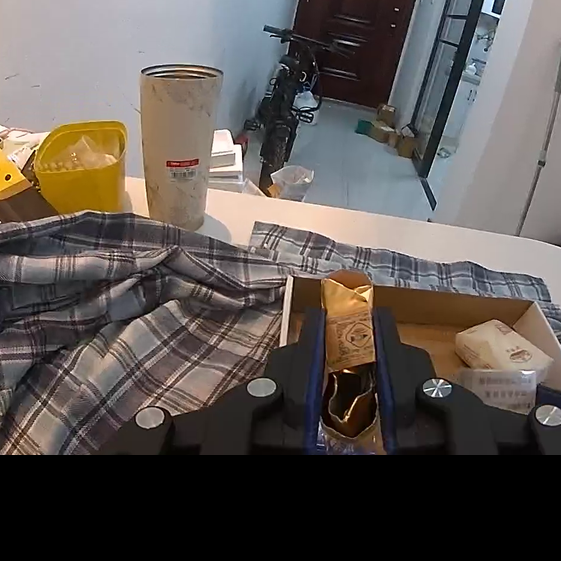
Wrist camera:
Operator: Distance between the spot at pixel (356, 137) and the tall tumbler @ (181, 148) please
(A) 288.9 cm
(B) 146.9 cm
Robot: (A)
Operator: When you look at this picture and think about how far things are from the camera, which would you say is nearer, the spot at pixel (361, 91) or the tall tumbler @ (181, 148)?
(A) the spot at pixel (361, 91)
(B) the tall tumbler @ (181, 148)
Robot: (B)
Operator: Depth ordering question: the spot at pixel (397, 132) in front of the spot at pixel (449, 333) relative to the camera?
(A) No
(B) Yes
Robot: (A)
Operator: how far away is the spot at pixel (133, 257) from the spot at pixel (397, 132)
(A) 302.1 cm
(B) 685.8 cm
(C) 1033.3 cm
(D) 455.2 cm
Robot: (A)
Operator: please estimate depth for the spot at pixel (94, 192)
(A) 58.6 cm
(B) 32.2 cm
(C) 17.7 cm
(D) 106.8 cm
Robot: (B)
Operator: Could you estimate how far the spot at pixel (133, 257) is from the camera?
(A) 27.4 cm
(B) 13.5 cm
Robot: (A)
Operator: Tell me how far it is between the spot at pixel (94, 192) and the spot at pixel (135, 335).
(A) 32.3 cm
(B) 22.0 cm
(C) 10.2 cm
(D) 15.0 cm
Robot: (D)
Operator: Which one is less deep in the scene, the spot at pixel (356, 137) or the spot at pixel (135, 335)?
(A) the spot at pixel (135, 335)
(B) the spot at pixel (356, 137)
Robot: (A)
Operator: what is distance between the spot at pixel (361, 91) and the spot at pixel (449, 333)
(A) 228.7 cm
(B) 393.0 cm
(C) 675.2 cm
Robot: (B)
